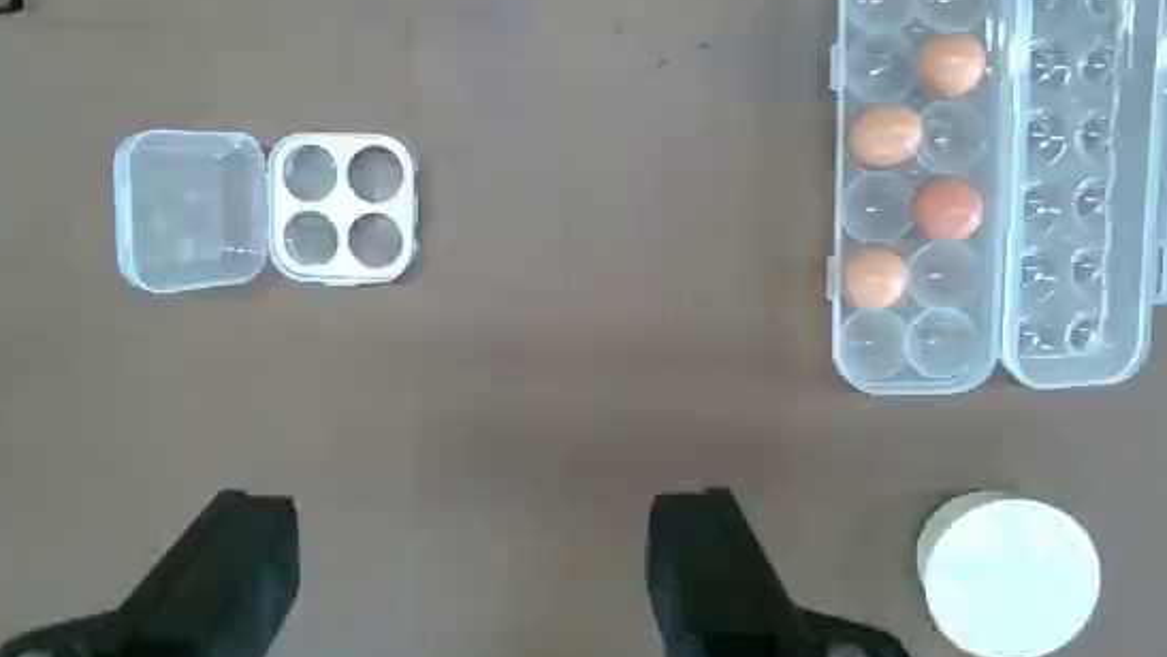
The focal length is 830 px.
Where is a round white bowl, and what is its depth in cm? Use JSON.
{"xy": [1005, 577], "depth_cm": 58.9}
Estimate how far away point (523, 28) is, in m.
0.589
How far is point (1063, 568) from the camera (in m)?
0.587
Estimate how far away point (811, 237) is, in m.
0.594
